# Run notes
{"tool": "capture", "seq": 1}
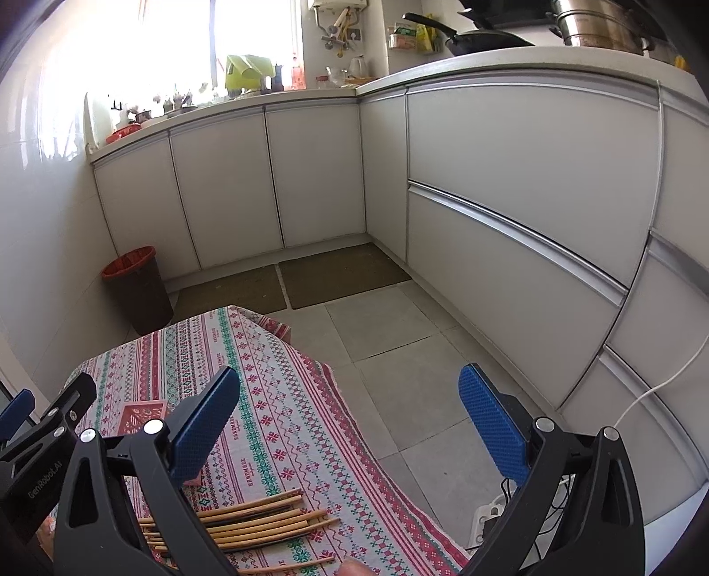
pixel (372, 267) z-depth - 118.8 centimeters
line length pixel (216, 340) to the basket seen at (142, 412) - 23.8 centimeters
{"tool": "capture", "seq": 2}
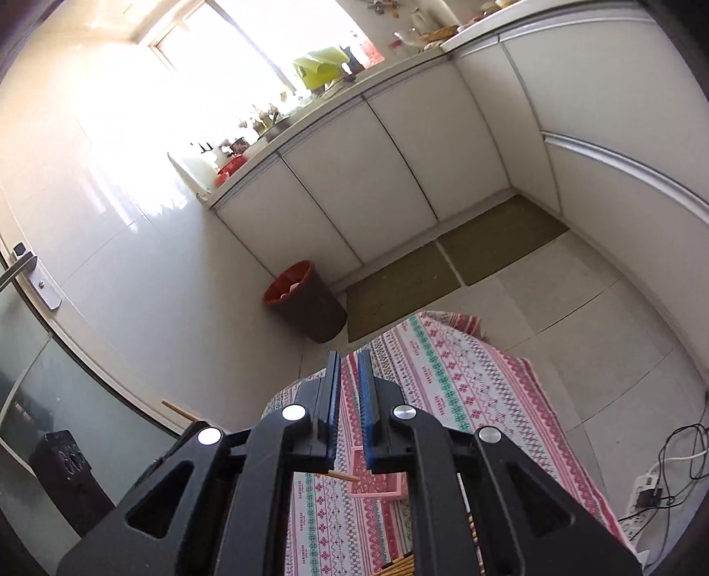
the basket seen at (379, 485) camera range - 32.0 centimeters
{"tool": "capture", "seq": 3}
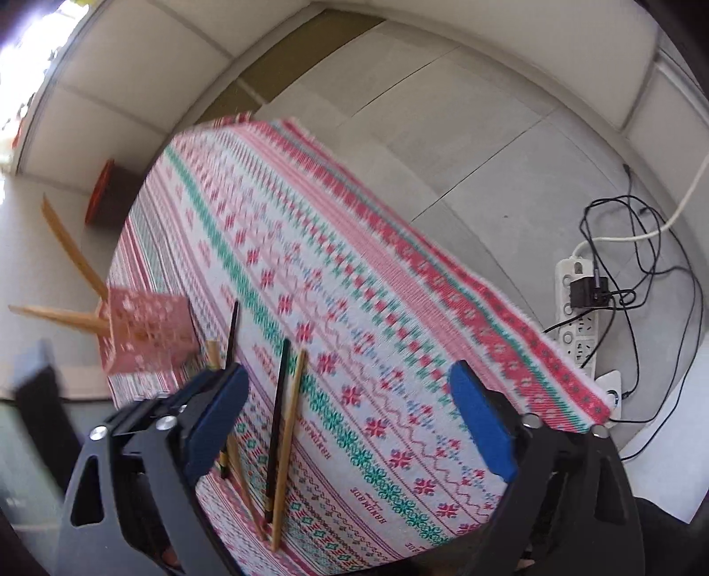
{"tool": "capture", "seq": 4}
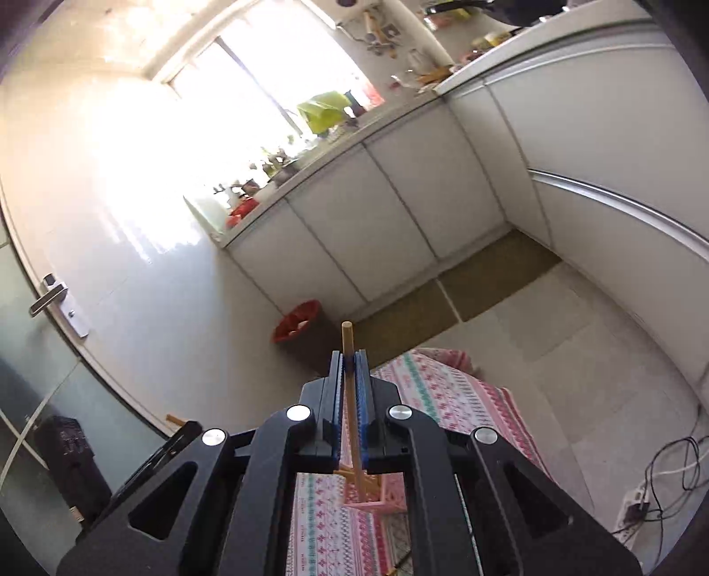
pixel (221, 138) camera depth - 148.5 centimeters
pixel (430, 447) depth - 6.2 centimeters
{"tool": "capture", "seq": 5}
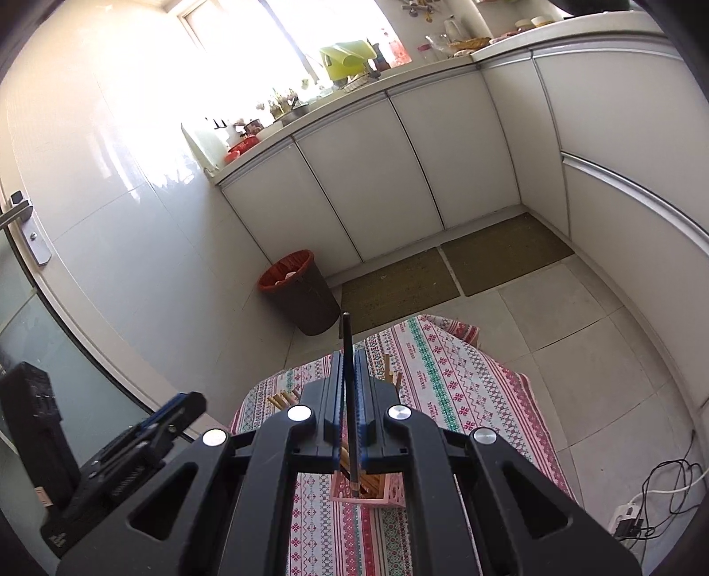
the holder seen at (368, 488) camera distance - 29.2 centimeters
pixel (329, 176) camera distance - 101.6 centimeters
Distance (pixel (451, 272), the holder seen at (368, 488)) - 91.6 centimeters
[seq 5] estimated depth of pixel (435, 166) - 97.2 centimeters
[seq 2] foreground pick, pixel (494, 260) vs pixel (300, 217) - pixel (494, 260)
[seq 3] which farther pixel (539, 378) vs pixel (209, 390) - pixel (539, 378)
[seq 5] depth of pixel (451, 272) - 105.0 centimeters
